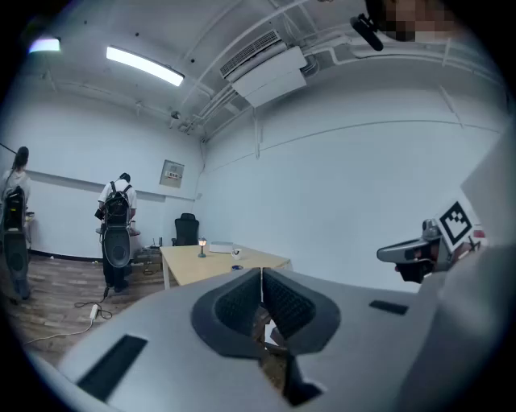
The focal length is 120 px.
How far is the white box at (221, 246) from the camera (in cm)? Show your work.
Real span ≈ 24.9 cm
Opposite edges: (209, 246), (232, 247)
Span in the image = √((232 − 209)² + (247 − 246)²) = 23 px
Depth = focal length × real span ÷ span in the image = 120 × 24.9 ÷ 23 = 129.9 cm
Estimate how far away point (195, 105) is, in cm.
193.0
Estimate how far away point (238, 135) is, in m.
2.107
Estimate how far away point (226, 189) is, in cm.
207.5
